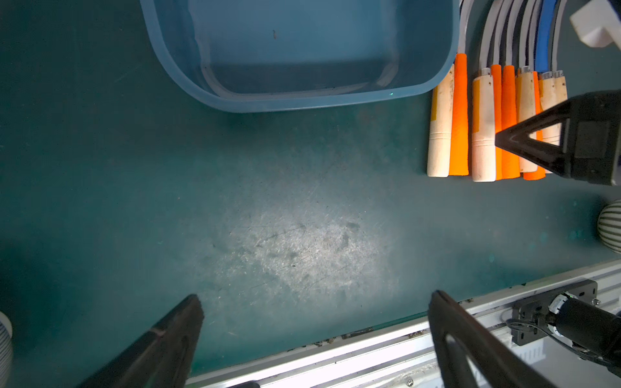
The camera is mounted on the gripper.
- Would you say the orange-handled sickle at x=458, y=168 is less than 30 inches from the gripper's fingertips? (Y/N)
- Y
